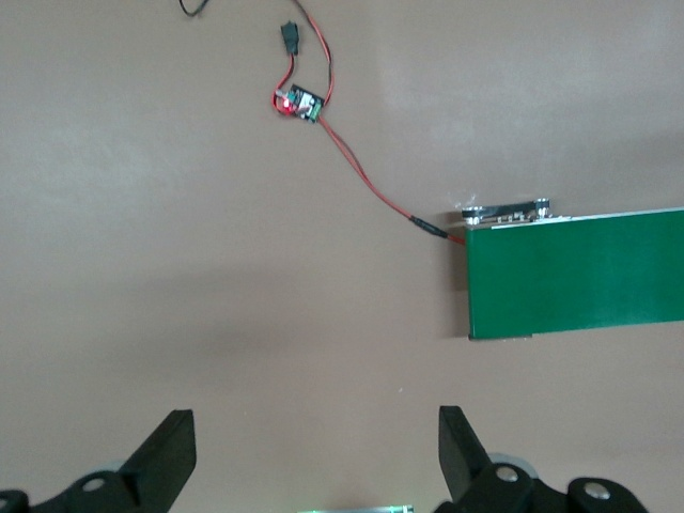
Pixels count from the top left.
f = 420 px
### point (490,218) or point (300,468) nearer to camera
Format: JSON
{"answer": "point (490,218)"}

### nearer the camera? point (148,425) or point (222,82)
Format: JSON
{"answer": "point (222,82)"}

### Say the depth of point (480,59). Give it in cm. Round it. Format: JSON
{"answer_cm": 55}

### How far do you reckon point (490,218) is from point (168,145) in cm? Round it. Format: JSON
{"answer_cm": 45}

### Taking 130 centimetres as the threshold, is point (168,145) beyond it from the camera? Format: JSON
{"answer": false}

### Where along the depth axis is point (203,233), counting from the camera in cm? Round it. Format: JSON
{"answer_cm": 61}

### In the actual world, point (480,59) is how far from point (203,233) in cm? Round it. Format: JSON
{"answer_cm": 46}

